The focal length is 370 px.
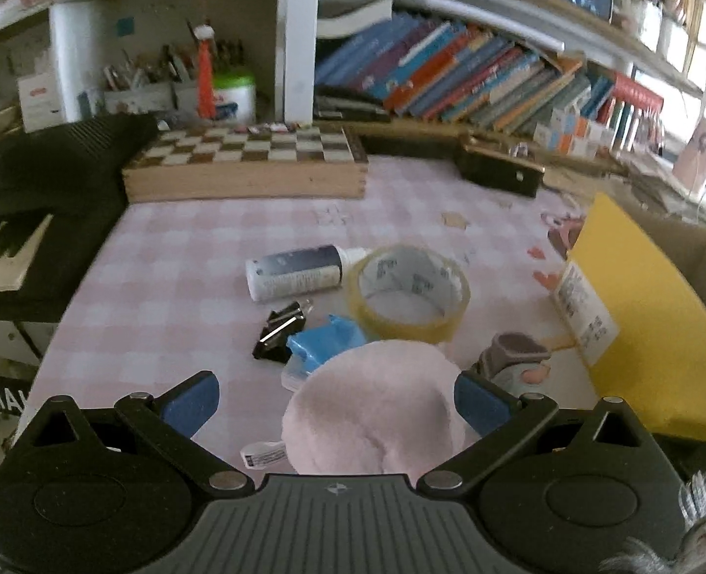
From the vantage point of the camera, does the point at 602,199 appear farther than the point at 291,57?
No

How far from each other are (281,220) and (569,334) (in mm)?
302

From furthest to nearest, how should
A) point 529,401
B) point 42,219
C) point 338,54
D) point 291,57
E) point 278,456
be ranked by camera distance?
point 338,54
point 291,57
point 42,219
point 278,456
point 529,401

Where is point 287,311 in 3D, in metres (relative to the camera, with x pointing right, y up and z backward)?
(-0.045, -0.017, -0.251)

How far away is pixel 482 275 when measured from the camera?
1.101 feet

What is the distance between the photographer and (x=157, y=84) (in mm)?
524

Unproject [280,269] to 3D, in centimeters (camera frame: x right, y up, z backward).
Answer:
(-5.3, 1.3, -26.6)

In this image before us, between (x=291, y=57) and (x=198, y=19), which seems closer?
(x=291, y=57)

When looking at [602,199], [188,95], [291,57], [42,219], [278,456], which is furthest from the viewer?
[188,95]

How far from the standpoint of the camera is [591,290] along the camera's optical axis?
0.261 meters

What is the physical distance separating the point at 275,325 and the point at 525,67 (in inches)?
24.87

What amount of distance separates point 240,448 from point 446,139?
53.3 cm

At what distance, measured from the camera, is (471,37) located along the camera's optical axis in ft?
1.627

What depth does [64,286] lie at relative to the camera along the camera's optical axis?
26.1cm

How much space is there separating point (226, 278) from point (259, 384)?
111mm

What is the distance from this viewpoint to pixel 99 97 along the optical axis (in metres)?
0.507

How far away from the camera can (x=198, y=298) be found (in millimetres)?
276

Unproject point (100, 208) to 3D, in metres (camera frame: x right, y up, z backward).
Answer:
(-0.271, 0.085, -0.323)

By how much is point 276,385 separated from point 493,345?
0.143m

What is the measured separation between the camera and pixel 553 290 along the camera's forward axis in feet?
1.090

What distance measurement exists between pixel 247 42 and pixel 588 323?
0.726m

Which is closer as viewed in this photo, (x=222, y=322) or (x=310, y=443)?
(x=310, y=443)

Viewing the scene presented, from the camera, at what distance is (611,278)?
0.235m
